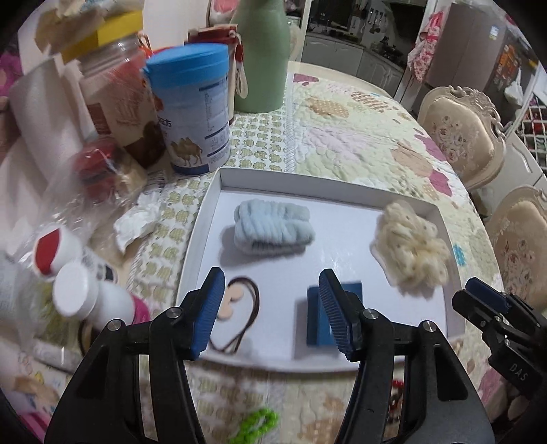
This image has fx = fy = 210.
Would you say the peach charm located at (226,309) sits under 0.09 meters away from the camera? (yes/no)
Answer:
No.
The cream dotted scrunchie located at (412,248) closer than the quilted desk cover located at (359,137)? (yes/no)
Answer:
Yes.
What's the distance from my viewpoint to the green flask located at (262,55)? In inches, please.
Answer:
11.4 inches.
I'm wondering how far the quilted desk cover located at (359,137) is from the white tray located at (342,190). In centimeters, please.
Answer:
20.0 centimeters.
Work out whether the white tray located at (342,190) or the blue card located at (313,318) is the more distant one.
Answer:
The white tray.
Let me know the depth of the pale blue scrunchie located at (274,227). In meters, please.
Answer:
0.204 meters.
